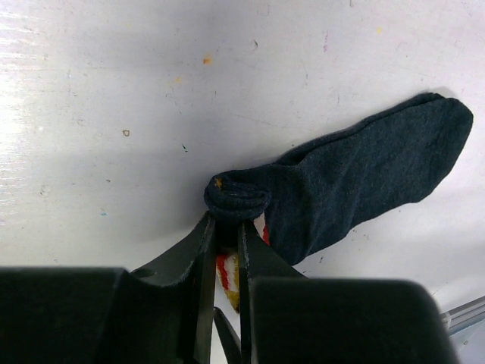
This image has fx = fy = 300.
- the navy blue knitted sock seen at (354, 174) left/right from fingers: 0.074 m to the right
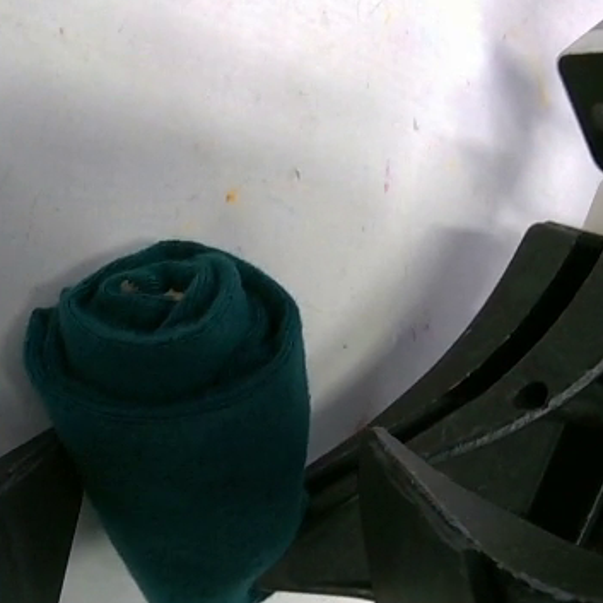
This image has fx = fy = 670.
- the dark teal sock seen at (166, 362) left/right from fingers: 0.008 m to the left
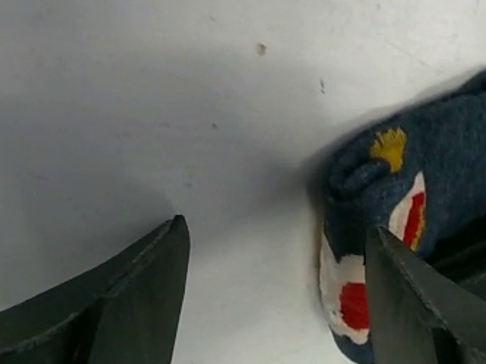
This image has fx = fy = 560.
- the navy blue knitted sock seen at (432, 168) left/right from fingers: 0.052 m to the right
